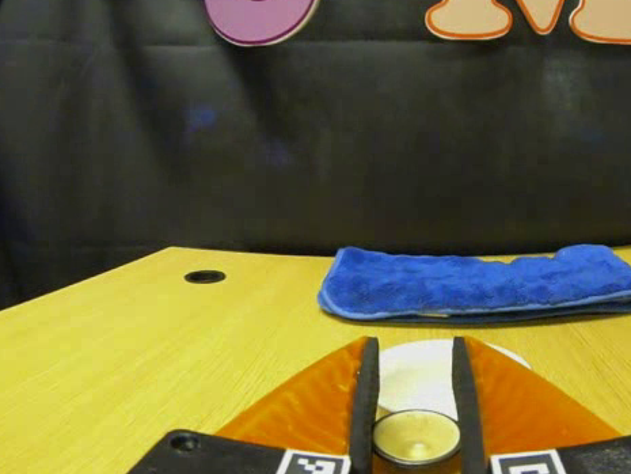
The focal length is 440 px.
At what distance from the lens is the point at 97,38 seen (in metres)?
0.579

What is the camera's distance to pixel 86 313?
41.2 centimetres

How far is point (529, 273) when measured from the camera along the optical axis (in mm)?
397

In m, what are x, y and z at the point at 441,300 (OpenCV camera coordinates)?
(0.107, 0.066, 0.368)

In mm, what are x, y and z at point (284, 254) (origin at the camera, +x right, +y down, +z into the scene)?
(-49, 32, 670)

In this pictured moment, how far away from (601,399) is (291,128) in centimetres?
52.2

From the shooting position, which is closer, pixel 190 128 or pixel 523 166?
pixel 523 166

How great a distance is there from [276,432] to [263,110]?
559 millimetres

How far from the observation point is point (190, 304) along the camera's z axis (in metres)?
0.463

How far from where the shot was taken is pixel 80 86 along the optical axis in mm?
588

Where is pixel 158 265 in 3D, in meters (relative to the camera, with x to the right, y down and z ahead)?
(-0.233, 0.055, 0.616)

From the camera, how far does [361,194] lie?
60.1cm

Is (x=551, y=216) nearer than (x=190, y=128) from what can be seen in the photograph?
Yes

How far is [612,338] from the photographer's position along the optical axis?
0.287m

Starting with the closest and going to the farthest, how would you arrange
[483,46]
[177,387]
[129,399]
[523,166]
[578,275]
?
[129,399] < [177,387] < [578,275] < [483,46] < [523,166]

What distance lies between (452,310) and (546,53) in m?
0.409

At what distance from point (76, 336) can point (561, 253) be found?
1.697 ft

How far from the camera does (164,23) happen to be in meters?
0.584

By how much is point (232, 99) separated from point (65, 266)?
16.37 inches

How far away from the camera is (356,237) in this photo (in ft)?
2.052

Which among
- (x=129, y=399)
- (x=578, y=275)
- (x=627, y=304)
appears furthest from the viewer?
(x=578, y=275)

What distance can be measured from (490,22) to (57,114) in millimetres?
658

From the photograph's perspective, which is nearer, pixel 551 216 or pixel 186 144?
pixel 551 216
